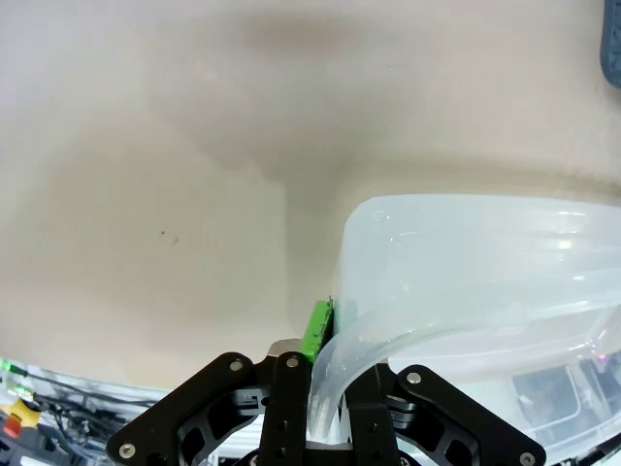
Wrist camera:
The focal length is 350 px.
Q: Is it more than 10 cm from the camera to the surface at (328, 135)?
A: yes
